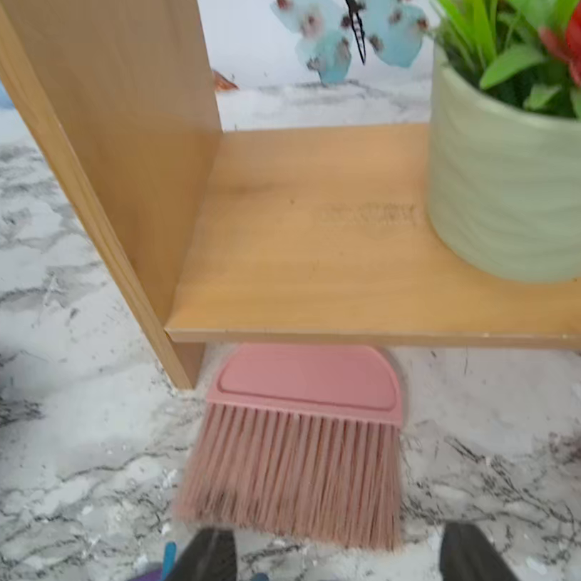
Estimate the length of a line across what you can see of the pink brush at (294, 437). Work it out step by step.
Physical size ≈ 11.8 cm
Edges: (202, 424), (399, 452)
Apparent size = sqrt((399 - 202)^2 + (452 - 424)^2) = 199 px
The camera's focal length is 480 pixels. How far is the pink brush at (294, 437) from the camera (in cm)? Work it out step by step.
Depth = focal length * physical size / apparent size = 480 * 11.8 / 199 = 28.5 cm
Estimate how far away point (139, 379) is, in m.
0.319
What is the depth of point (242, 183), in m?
0.302
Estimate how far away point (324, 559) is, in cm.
24.8
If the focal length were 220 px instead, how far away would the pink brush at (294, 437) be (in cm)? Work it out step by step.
Depth = focal length * physical size / apparent size = 220 * 11.8 / 199 = 13.0 cm
